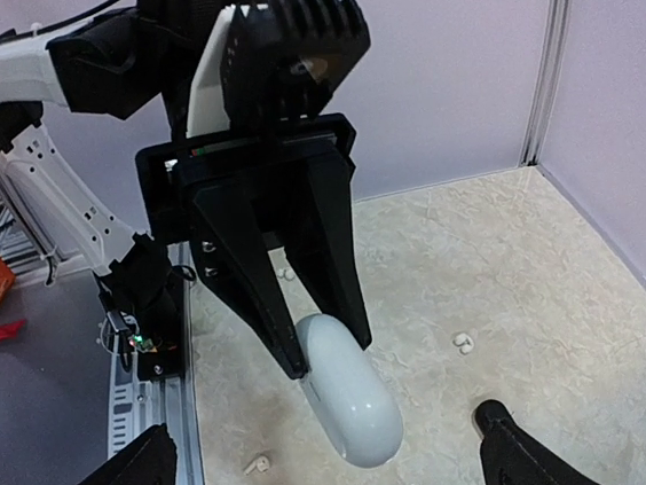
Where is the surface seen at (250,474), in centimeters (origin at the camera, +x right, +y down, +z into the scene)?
(-8.2, 25.9, 38.0)

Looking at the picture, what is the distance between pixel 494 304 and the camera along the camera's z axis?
0.512 meters

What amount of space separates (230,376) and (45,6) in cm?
57.7

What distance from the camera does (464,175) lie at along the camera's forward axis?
0.792m

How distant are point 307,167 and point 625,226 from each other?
66.7 cm

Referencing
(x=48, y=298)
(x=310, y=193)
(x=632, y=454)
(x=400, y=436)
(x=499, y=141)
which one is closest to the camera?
(x=400, y=436)

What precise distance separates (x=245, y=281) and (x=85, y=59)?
0.580 feet

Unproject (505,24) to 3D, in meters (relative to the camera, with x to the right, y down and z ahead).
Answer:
(0.320, -0.384, 0.563)

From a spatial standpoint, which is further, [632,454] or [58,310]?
[58,310]

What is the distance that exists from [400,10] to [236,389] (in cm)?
58.5

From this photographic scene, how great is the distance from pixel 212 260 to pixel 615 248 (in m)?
0.688

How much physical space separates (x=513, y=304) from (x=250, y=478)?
0.416 m

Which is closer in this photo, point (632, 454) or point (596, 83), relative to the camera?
point (632, 454)

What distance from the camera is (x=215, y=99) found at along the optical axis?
15.0 centimetres

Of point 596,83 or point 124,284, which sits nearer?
point 124,284

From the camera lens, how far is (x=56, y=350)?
1.675 feet

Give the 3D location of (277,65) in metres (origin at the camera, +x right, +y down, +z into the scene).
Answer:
(-0.012, -0.048, 0.098)

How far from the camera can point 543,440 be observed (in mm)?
367

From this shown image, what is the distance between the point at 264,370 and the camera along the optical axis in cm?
47.6

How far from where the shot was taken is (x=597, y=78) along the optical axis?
525mm

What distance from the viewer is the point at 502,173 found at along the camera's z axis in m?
0.722

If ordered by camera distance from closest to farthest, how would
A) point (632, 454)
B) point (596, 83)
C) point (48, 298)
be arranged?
point (632, 454), point (596, 83), point (48, 298)

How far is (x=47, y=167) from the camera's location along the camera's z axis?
35.4cm
